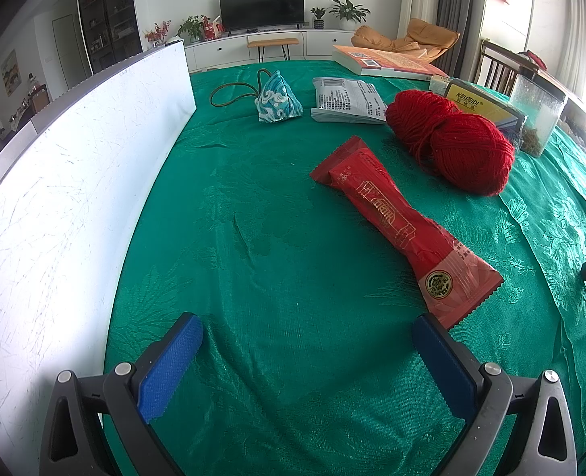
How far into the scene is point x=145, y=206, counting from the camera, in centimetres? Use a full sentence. Measured from the camera, point x=145, y=206 is 16.7 centimetres away.
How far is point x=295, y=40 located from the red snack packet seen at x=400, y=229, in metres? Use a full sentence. Measured point to point, point x=295, y=40 and the red snack packet seen at x=400, y=229 are 2.576 metres apart.
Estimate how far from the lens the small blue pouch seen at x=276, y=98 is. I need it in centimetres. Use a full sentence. The estimated depth of the small blue pouch seen at x=276, y=98 from the camera is 20.5 centimetres.
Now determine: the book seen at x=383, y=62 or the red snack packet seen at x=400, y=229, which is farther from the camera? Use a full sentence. Between the book seen at x=383, y=62 and the red snack packet seen at x=400, y=229, the greater distance from the camera belongs to the book.
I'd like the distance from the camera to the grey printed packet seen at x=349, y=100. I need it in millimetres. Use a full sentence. The grey printed packet seen at x=349, y=100 is at a depth of 226 millimetres.
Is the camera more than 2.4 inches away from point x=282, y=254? Yes
